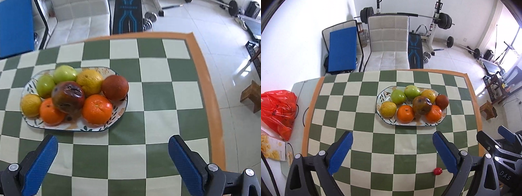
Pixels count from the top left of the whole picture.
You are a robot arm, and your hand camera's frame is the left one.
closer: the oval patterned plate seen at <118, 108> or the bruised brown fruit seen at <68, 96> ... the bruised brown fruit
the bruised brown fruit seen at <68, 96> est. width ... 62 mm
